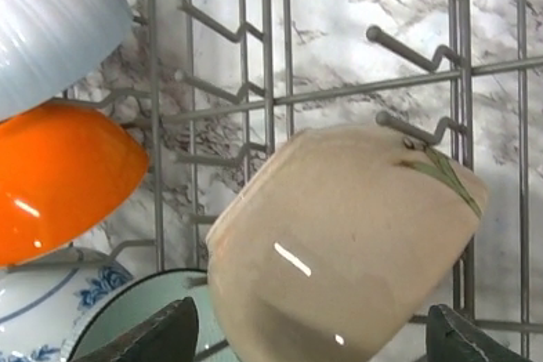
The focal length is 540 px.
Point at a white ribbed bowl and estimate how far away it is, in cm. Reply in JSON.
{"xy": [8, 21], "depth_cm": 24.6}
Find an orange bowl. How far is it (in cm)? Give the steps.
Location: (36, 180)
Opposite edges: (23, 113), (59, 248)
Size in the image = sqrt((59 - 23)**2 + (248 - 113)**2) = 140 px
True size ~ 7.0 cm
Distance from the camera = focal length * true size / size in the image = 540 * 7.0 / 140 = 27.0 cm
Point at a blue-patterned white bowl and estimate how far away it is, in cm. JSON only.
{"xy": [8, 325], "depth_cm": 26.5}
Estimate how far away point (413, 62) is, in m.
0.274
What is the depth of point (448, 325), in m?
0.123
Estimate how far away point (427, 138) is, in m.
0.192
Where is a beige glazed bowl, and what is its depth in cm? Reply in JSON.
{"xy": [340, 256], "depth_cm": 15.9}
